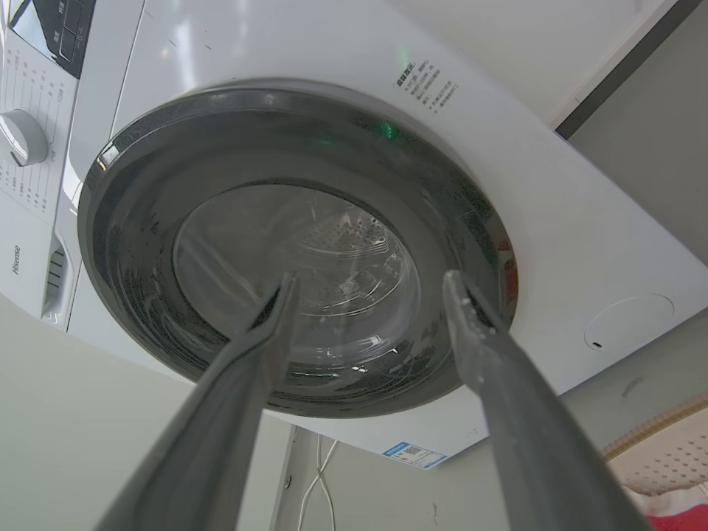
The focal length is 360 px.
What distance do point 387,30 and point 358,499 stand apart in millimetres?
1130

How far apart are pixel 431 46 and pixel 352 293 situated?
34.0 centimetres

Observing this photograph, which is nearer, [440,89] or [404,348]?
[440,89]

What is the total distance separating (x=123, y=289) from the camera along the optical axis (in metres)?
0.457

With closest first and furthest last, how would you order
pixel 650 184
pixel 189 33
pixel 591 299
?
pixel 189 33 < pixel 591 299 < pixel 650 184

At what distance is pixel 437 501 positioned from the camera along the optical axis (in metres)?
0.769

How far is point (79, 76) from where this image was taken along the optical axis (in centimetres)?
35.8

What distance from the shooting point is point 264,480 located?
4.400 feet

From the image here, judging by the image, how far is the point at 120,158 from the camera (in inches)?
13.35

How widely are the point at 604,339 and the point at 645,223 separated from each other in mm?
200

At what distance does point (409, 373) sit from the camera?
53.0 centimetres

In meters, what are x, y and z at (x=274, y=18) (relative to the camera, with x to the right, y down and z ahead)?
(-0.066, -0.203, 0.297)

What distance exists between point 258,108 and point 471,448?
0.759 metres

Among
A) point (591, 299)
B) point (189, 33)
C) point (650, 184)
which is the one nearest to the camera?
point (189, 33)

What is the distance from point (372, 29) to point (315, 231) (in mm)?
245

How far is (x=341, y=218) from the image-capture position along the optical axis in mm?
461

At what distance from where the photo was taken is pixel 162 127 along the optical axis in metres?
0.315

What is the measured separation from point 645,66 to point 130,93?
40.17 inches

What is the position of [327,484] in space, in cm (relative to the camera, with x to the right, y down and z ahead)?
(-8.9, 73.7, 122.4)

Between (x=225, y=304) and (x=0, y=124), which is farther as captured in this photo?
(x=225, y=304)

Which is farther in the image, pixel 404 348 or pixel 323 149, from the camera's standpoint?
pixel 404 348

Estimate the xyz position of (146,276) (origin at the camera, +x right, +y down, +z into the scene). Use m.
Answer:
(-0.255, 0.014, 0.453)

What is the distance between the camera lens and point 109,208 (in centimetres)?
37.6
